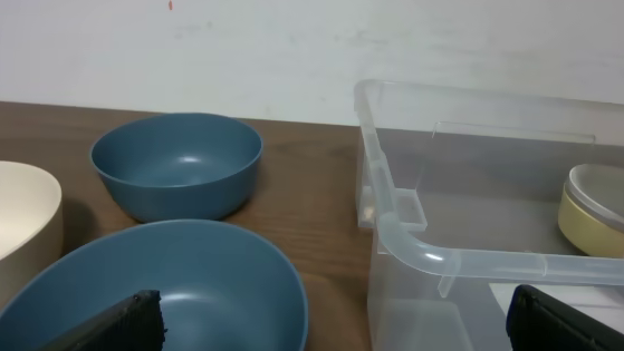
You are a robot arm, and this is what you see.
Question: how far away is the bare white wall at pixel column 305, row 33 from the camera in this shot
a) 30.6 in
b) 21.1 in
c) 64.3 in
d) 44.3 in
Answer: b

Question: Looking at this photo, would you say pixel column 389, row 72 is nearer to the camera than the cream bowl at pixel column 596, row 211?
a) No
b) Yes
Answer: a

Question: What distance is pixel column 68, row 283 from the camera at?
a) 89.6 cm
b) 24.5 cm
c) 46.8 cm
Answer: b

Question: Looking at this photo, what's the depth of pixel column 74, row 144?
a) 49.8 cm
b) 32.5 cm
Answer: a

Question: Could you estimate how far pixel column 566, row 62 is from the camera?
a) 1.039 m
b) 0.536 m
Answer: b

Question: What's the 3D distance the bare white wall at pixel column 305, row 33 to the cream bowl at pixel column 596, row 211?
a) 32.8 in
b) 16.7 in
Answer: b

